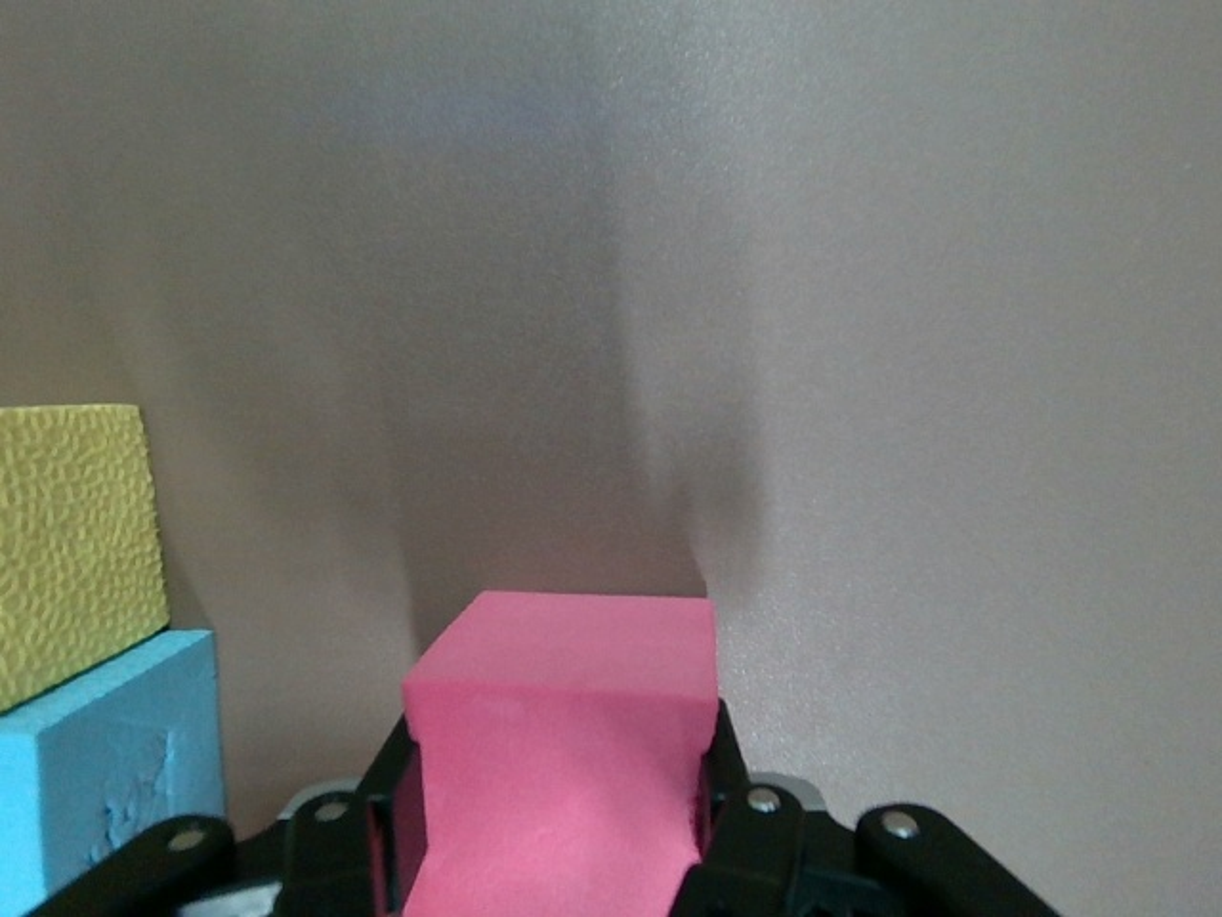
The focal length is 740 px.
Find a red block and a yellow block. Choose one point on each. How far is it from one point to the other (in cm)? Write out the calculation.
Red block: pixel (560, 755), depth: about 13.4 cm
Yellow block: pixel (67, 545), depth: about 16.1 cm
Difference in the image plane: about 11.6 cm
Depth difference = 16.1 - 13.4 = 2.7 cm
Total distance = sqrt(difference in the image plane^2 + depth difference^2) = sqrt(11.6^2 + 2.7^2) = 11.9 cm
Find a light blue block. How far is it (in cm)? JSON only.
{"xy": [105, 765], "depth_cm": 15.5}
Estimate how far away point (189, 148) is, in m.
0.184
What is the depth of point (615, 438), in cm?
18.9
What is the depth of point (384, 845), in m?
0.119
